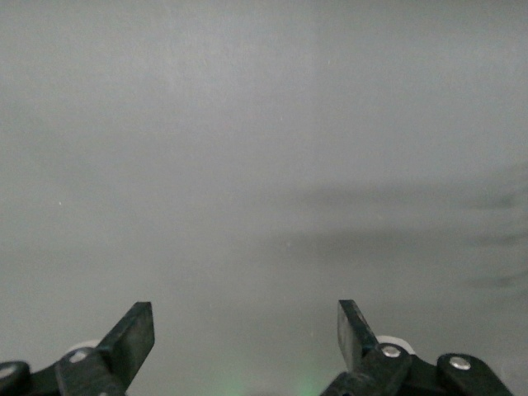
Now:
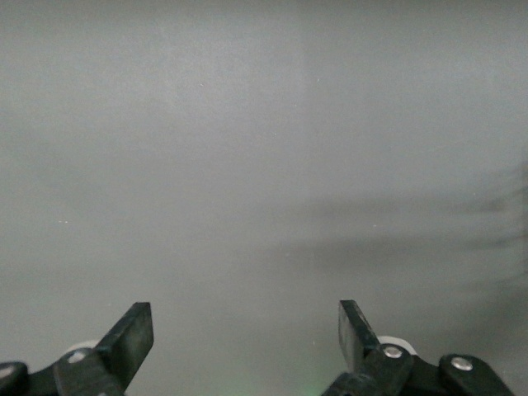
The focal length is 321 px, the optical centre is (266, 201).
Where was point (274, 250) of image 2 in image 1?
[275, 239]
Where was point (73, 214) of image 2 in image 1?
[66, 196]
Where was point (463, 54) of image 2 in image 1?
[484, 39]
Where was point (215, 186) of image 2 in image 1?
[216, 171]
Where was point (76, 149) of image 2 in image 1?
[70, 127]
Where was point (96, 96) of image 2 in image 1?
[92, 70]
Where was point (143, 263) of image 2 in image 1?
[140, 248]
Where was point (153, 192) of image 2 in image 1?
[151, 175]
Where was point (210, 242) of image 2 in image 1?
[209, 229]
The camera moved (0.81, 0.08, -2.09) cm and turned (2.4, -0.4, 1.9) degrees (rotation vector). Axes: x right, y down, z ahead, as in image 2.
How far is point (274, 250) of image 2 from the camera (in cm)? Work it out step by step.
In image 1: (275, 239)
Lens distortion: small
With the camera's turn undone = (275, 239) rotated by (-2.4, 0.4, -1.9) degrees = (279, 252)
Parallax in x = 279 - 274 = 5 px, too small to triangulate
Depth ≈ 55.8 cm
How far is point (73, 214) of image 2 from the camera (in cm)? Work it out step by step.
In image 1: (66, 196)
Lens distortion: small
With the camera's turn undone = (66, 196) rotated by (-2.4, 0.4, -1.9) degrees = (69, 216)
Parallax in x = 69 - 73 = -4 px, too small to triangulate
Depth ≈ 55.2 cm
